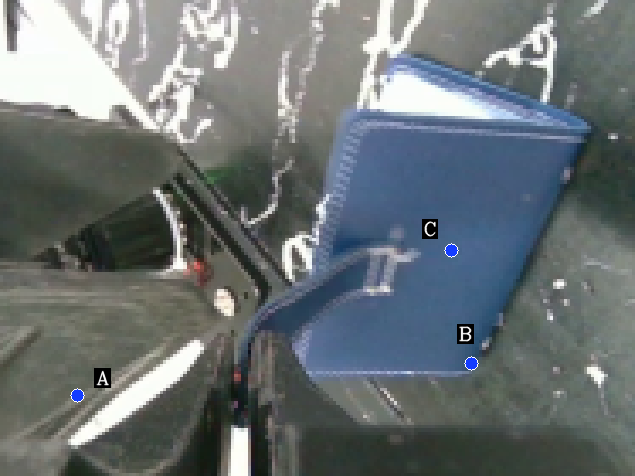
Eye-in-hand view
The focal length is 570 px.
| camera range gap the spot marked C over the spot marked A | 78 millimeters |
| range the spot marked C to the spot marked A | 126 millimeters |
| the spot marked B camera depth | 233 millimeters |
